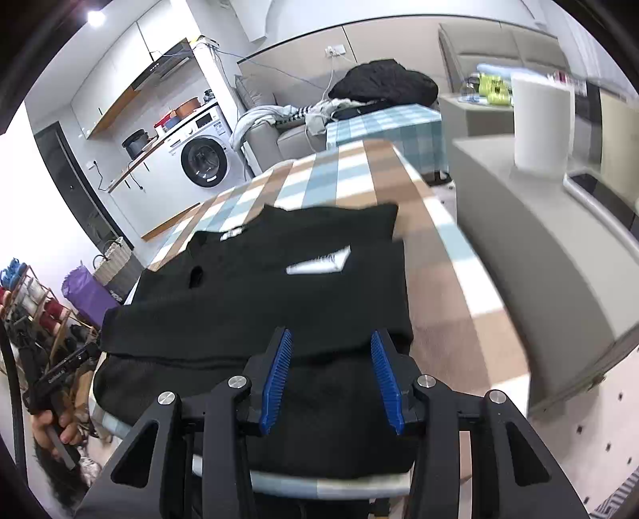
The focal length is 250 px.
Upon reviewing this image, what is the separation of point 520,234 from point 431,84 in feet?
6.202

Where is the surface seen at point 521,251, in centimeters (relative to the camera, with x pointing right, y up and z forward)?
(22.6, 2.8, 21.9)

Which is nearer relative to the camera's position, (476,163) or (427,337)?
(427,337)

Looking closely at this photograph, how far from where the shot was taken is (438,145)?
1014mm

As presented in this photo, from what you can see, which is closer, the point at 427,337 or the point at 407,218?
the point at 427,337

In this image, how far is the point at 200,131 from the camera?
1.954 meters

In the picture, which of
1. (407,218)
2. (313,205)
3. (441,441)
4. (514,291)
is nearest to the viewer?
(441,441)

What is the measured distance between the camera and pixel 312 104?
2.146m

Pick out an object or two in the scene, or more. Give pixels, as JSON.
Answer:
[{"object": "white label", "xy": [320, 263]}]

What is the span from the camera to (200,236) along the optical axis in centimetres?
45.9

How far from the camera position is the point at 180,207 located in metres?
2.663

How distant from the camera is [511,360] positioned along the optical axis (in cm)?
15.2

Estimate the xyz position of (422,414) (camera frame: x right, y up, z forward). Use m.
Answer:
(0.029, -0.043, 0.063)

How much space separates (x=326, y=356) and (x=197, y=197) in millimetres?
3019

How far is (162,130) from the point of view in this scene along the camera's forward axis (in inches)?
77.58

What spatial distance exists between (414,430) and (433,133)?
50.13 inches

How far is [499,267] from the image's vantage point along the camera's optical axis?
11.47 inches

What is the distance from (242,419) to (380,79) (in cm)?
218.1
